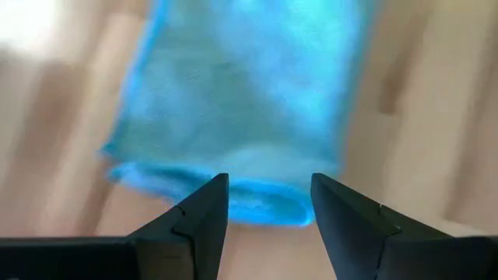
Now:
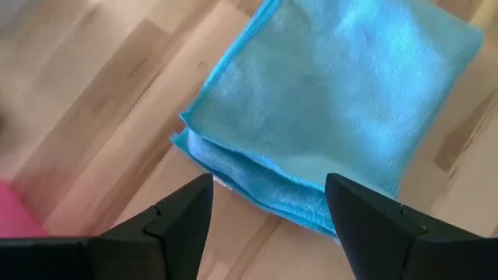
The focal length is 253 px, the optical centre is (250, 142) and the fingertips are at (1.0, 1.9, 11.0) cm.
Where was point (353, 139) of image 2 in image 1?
[283, 117]
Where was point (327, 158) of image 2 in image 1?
[260, 145]
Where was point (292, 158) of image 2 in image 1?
[227, 158]
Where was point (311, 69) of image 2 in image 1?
[223, 56]
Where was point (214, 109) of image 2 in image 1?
[136, 131]
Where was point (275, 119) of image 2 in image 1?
[199, 122]
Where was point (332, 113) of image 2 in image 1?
[255, 97]
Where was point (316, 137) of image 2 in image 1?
[243, 127]
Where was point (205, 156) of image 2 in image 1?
[145, 181]
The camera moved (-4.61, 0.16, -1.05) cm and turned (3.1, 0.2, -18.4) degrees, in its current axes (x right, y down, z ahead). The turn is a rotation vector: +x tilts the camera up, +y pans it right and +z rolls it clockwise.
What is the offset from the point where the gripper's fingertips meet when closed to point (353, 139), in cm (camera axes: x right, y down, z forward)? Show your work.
Match in image 1: (283, 117)
Lens distortion: small
Corrected for the turn = (283, 117) rotated by (-3.1, -0.2, 18.4) degrees = (286, 142)
Disparity in x = 286 - 353 = -67 px
Pixels from centre = 286 - 250 = 36 px
Depth = (focal length * move right - pixels from centre * move ahead) / disparity = (253 * (-4.61) - 36 * (-1.05)) / (-67) = (-1166.33 - (-37.8)) / (-67) = -1128.53 / (-67) = 16.8 cm
Right of the camera = (x - centre x) * depth / focal length = (353 - 250) * 16.8 / 253 = 6.8 cm
Down from the camera = (y - centre y) * depth / focal length = (139 - 142) * 16.8 / 253 = -0.2 cm
Offset = (right, down, depth) - fingertips = (6.8, -0.2, 16.8) - (1.0, 1.9, 11.0) = (5.8, -2.1, 5.8) cm
Is that point where the fingertips would close? no
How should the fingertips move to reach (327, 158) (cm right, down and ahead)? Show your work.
Match in image 1: (260, 145)
Lens distortion: small
Corrected for the turn = (260, 145) rotated by (-3.1, -0.2, 18.4) degrees = (256, 161)
Disparity in x = 256 - 327 = -71 px
Pixels from centre = 256 - 250 = 6 px
Depth = (focal length * move right - pixels from centre * move ahead) / disparity = (253 * (-4.61) - 6 * (-1.05)) / (-71) = (-1166.33 - (-6.3)) / (-71) = -1160.03 / (-71) = 16.3 cm
Right of the camera = (x - centre x) * depth / focal length = (327 - 250) * 16.3 / 253 = 5.0 cm
Down from the camera = (y - centre y) * depth / focal length = (158 - 142) * 16.3 / 253 = 1.0 cm
Offset = (right, down, depth) - fingertips = (5.0, 1.0, 16.3) - (1.0, 1.9, 11.0) = (4.0, -0.9, 5.3) cm
Is that point where the fingertips would close? no
